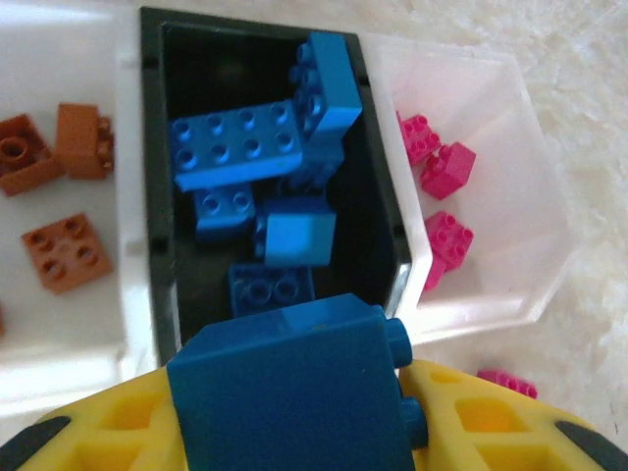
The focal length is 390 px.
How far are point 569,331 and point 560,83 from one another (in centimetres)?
26.6

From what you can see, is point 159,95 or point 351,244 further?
point 351,244

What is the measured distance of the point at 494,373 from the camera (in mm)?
259

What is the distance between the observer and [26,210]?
0.214 metres

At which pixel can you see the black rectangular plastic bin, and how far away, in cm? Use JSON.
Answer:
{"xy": [155, 226], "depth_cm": 15.7}

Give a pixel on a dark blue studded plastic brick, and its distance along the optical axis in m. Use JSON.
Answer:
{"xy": [294, 383], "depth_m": 0.069}

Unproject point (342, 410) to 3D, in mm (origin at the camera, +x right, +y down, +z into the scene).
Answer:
(6, 31, 70)

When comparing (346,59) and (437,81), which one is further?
(437,81)

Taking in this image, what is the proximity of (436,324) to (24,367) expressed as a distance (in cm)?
20.6

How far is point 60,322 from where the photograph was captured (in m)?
0.203

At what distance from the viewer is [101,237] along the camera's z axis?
0.727 ft

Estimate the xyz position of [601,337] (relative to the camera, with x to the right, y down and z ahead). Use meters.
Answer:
(0.243, 0.081, 0.316)

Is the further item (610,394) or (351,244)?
(610,394)

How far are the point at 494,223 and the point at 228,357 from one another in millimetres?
263

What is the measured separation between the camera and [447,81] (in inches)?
10.57

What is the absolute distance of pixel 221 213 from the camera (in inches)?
8.02

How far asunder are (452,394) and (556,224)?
0.683 feet

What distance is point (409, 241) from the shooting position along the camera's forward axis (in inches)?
7.56

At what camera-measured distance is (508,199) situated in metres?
0.267
